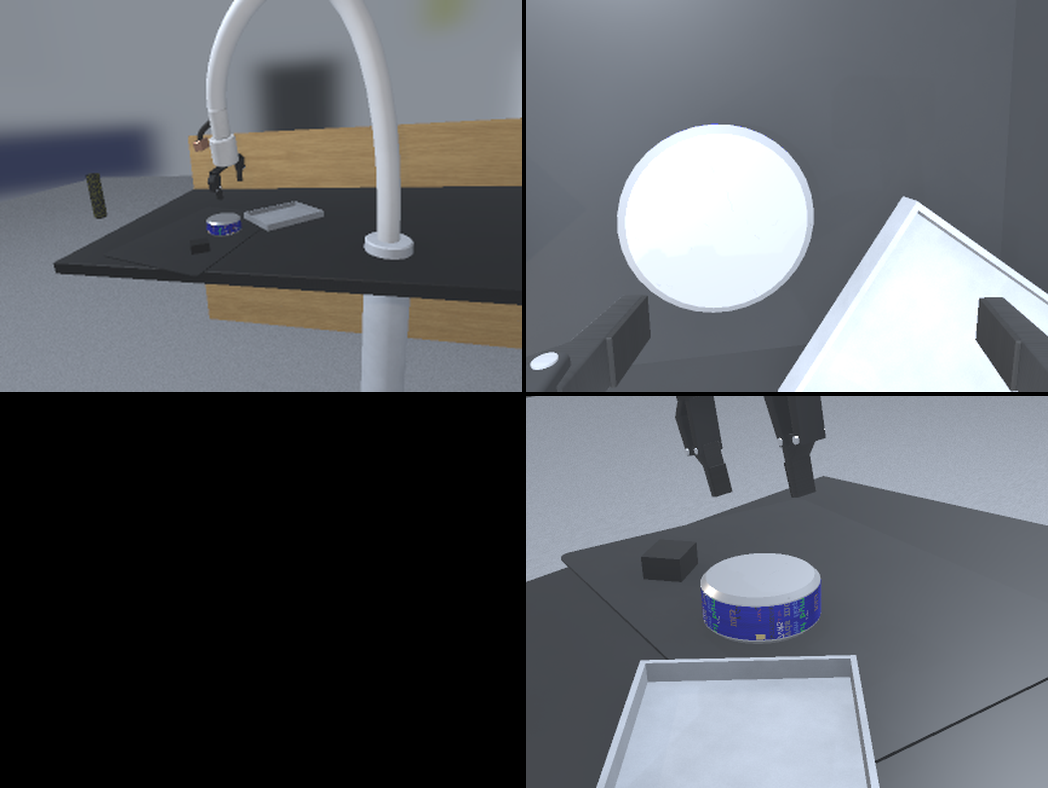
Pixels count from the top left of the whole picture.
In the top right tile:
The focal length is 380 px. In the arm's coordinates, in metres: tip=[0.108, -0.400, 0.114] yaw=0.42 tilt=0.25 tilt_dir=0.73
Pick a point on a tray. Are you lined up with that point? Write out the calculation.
Tray: at (929, 357)
Spot straight below the gripper: (776, 248)
Offset right in the picture ≈ 0.098 m
Offset up in the picture ≈ -0.084 m
Picture right, in the arm's axes = (cos(yaw), sin(yaw)) = (cos(0.42), sin(0.42)) = (0.913, 0.408)
Picture up, in the arm's axes = (-sin(yaw), cos(yaw)) = (-0.408, 0.913)
Move = offset right × picture right + offset up × picture up = 0.098 × (0.913, 0.408) + (-0.084) × (-0.408, 0.913) = (0.124, -0.037) m
New position = tip + move = (0.108, -0.400) + (0.124, -0.037) = (0.232, -0.437) m
Length of the move = √(0.124² + (-0.037)²) = 0.129 m
Lined up (within 0.02 m)? 0.129 ≥ 0.02, so no
